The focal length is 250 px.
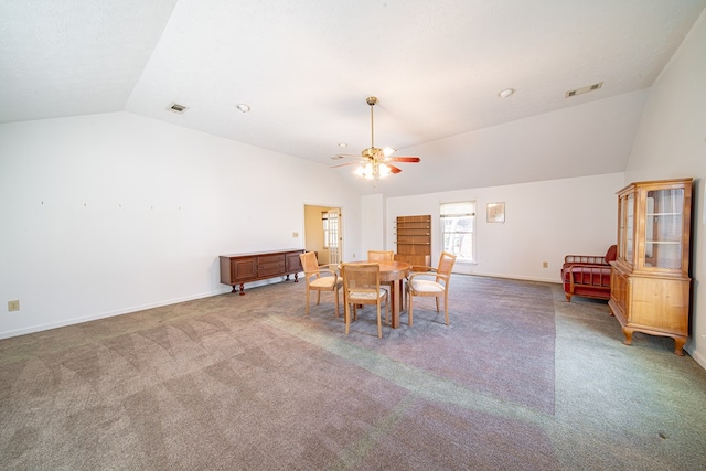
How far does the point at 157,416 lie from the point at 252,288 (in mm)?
3545

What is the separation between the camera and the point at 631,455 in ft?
4.40

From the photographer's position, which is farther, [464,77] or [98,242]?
[98,242]

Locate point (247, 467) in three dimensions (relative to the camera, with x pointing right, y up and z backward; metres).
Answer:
(-0.55, -1.21, -1.30)

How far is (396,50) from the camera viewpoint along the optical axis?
238 cm

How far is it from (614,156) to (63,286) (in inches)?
344

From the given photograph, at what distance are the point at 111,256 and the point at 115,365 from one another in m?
2.03

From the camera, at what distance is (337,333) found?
116 inches

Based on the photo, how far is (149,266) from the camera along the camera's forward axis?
394 centimetres

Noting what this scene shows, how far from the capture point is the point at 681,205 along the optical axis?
93.3 inches

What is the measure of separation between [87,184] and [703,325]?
7003 millimetres

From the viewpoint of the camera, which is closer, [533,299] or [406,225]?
[533,299]

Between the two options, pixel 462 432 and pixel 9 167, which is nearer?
pixel 462 432

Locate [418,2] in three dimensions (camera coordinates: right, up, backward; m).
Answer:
(0.50, 1.78, -1.90)

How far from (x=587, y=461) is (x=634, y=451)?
32cm

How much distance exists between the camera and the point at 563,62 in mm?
2617

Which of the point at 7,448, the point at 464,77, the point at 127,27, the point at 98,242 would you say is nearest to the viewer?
the point at 7,448

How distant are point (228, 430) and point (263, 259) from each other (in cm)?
365

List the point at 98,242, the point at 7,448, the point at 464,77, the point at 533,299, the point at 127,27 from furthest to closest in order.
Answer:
the point at 533,299
the point at 98,242
the point at 464,77
the point at 127,27
the point at 7,448

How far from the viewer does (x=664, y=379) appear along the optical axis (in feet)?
6.51

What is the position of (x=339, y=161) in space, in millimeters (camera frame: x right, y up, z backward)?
(-359, 1922, -6457)

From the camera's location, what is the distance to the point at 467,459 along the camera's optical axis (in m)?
1.33

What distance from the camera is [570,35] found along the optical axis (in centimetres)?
224
